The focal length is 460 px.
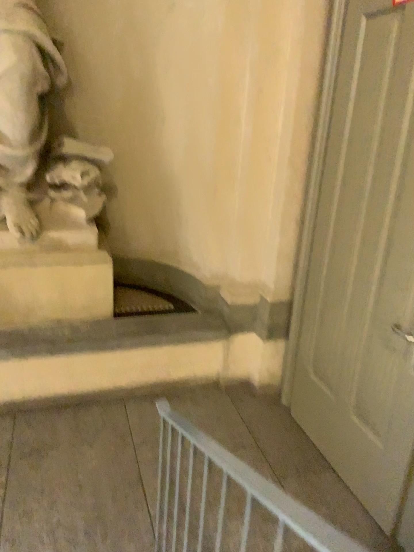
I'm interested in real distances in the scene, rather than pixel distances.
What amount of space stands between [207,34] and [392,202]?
1.85 m

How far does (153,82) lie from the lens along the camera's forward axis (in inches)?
138

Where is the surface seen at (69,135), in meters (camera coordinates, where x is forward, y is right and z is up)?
(3.72, -1.12, 1.12)

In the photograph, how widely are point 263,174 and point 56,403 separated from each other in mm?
2073

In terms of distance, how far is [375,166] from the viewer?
7.25ft

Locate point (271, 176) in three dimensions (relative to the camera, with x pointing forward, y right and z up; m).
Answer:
(3.04, 0.42, 0.65)

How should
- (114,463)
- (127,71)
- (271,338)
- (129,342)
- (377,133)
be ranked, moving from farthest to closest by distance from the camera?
(127,71) → (271,338) → (129,342) → (114,463) → (377,133)

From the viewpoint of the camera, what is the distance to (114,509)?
7.63ft

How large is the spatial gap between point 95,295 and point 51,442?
3.21 ft

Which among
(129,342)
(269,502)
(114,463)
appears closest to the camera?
(269,502)

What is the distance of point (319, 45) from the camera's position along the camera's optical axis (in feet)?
9.01

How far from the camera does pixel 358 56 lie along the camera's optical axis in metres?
2.31

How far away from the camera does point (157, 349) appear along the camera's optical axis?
3203 mm

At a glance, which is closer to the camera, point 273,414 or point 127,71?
point 273,414

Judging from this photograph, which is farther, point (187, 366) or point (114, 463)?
point (187, 366)

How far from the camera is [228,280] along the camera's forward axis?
3408 millimetres

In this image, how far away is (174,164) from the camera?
3.57 meters

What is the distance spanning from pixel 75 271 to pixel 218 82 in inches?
62.5

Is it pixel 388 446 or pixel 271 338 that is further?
pixel 271 338

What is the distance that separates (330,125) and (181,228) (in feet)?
4.89

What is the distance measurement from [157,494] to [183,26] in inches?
118

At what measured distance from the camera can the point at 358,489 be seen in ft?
8.06

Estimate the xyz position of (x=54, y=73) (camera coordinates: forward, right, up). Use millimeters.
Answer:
(2727, -913, 1192)
